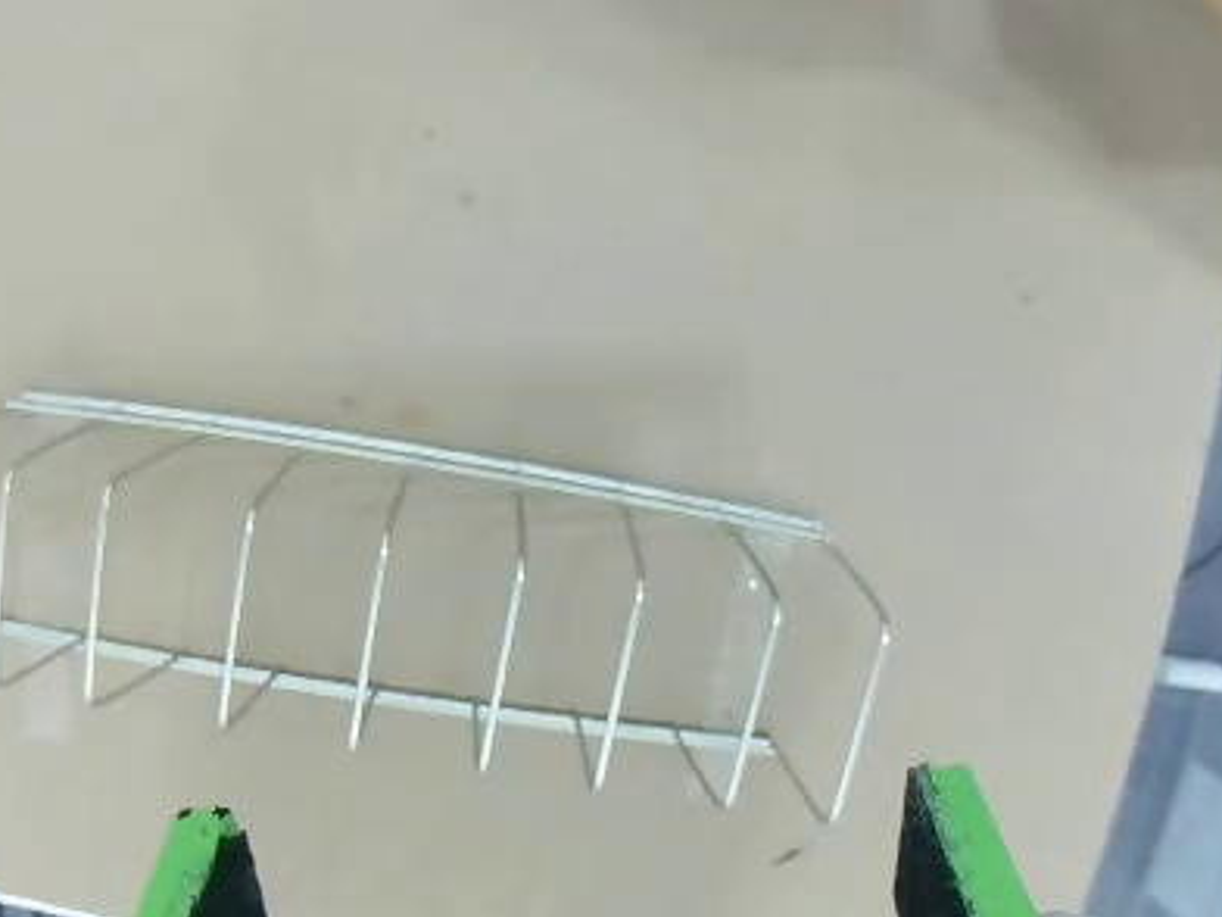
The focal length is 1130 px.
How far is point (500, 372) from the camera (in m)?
0.39
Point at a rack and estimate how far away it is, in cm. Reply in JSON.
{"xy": [718, 750], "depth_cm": 42.6}
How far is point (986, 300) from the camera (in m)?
0.40
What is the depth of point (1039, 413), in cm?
41.1
